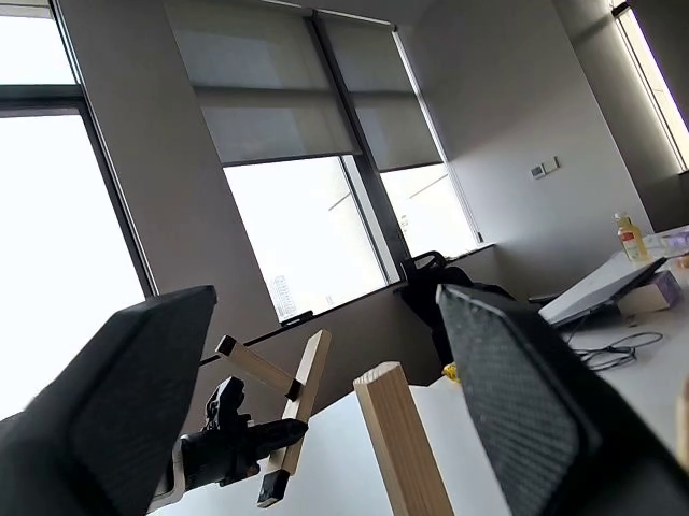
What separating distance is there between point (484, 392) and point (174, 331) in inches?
2.97

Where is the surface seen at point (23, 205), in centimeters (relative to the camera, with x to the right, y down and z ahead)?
(-120.4, -27.6, 125.5)

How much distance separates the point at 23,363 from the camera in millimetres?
1154

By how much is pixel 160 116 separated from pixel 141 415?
1.768m

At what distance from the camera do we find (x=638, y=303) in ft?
2.473

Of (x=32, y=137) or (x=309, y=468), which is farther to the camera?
(x=32, y=137)

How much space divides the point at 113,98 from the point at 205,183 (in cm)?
49.7

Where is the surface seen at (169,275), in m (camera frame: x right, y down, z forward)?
(-0.682, -0.004, 1.359)

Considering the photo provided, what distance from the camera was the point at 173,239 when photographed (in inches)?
55.09

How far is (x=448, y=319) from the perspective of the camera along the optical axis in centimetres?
9.5

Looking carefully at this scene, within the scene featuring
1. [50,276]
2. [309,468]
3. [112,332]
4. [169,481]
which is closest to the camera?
[112,332]

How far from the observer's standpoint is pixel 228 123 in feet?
5.728

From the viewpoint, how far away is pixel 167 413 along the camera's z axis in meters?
0.075

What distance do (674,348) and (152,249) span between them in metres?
1.570

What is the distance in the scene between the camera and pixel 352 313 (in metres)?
1.678

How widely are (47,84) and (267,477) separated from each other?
5.908ft

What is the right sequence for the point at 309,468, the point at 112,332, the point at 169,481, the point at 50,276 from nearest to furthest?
the point at 112,332 < the point at 169,481 < the point at 309,468 < the point at 50,276

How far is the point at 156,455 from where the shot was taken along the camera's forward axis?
71 millimetres

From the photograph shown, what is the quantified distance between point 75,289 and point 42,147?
61.1 cm

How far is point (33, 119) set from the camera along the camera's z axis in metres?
1.327

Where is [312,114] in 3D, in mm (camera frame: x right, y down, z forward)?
(-132, -1005, 2023)

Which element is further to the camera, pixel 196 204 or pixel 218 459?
pixel 196 204

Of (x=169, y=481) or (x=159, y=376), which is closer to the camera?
(x=159, y=376)
